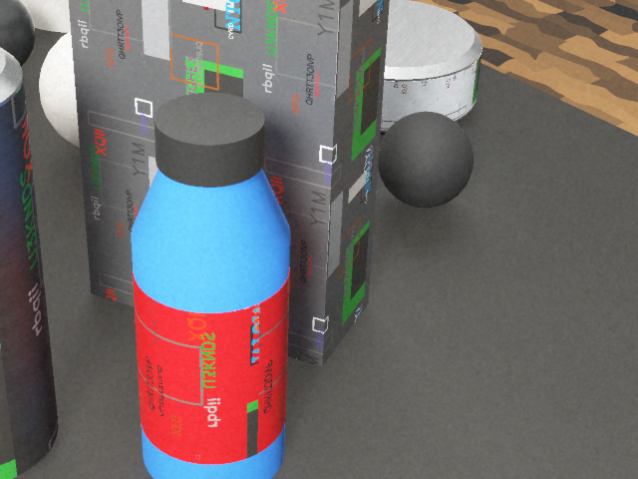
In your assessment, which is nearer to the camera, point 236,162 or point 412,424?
point 236,162

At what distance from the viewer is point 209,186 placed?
0.344 meters

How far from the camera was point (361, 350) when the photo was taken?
461 millimetres

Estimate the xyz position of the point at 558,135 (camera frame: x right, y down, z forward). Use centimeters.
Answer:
(11.2, -4.9, 60.1)

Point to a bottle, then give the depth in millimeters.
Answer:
[211, 295], 354 millimeters

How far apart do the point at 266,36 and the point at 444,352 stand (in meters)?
0.138

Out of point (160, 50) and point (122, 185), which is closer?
point (160, 50)

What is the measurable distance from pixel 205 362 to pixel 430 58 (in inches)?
10.24

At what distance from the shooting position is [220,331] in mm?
361

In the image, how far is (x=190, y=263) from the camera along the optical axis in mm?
350

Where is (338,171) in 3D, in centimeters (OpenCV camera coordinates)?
(0.6, -2.2, 41.4)

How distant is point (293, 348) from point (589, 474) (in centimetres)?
11.0

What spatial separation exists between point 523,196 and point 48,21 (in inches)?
10.85

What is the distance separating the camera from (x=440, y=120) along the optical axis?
20.68 inches

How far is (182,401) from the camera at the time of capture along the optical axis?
0.376 m

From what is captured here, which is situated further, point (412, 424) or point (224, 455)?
point (412, 424)

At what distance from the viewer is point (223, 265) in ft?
1.150

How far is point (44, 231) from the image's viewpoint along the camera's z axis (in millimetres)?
518
